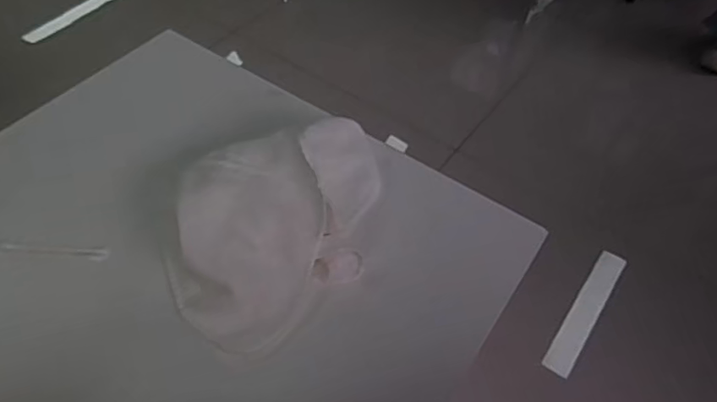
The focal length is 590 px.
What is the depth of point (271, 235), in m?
0.37
